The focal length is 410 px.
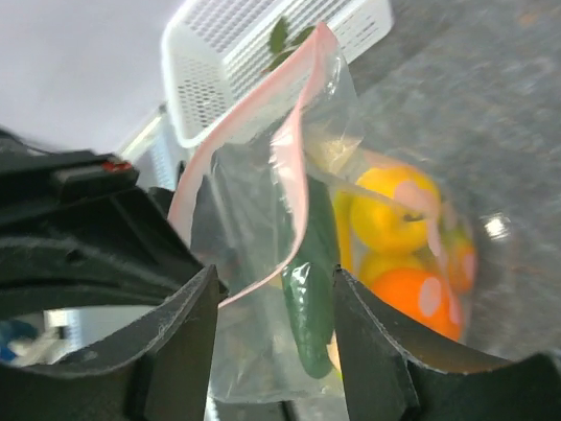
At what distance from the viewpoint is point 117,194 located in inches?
8.41

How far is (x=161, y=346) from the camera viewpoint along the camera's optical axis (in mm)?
80

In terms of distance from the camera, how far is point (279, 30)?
642 mm

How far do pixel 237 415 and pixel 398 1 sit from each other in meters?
0.585

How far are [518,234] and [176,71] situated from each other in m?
0.527

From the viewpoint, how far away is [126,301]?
7.89 inches

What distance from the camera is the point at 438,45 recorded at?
481mm

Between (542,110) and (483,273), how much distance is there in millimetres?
169

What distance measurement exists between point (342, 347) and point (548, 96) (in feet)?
1.295

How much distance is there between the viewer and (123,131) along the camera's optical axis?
84.9 cm

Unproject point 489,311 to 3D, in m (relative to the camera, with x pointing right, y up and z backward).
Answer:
(0.202, -0.098, -0.390)

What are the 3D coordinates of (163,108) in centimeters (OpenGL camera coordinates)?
(-23.2, 20.2, -81.4)

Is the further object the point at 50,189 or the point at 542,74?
the point at 542,74

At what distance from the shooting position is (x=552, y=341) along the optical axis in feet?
1.163

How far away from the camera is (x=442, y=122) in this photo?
18.04 inches

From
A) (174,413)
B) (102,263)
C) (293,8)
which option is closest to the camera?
(174,413)

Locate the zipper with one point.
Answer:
(298,127)

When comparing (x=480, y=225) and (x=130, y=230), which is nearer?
(x=130, y=230)
